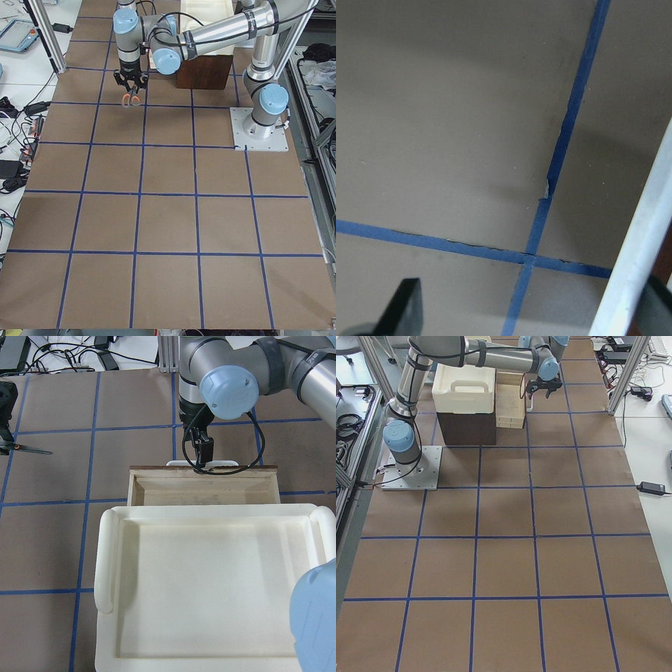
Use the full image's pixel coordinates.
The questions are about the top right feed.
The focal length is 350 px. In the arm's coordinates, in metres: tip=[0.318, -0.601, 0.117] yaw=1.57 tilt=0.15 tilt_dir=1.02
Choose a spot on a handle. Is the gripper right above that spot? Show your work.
Handle: at (663, 201)
Spot straight below the gripper: (495, 204)
Error right in the picture: about 0.054 m
Error up in the picture: about 0.042 m
Picture right, in the arm's axes = (cos(yaw), sin(yaw)) = (cos(1.57), sin(1.57)) = (0.001, 1.000)
Picture up, in the arm's axes = (-sin(yaw), cos(yaw)) = (-1.000, 0.001)
Move = error right * picture right + error up * picture up = 0.054 * (0.001, 1.000) + 0.042 * (-1.000, 0.001) = (-0.042, 0.054) m
Goal = tip + move = (0.318, -0.601) + (-0.042, 0.054) = (0.276, -0.547) m
Length of the move = sqrt((-0.042)^2 + 0.054^2) = 0.068 m
Lined up (within 0.02 m)? 0.068 >= 0.02, so no
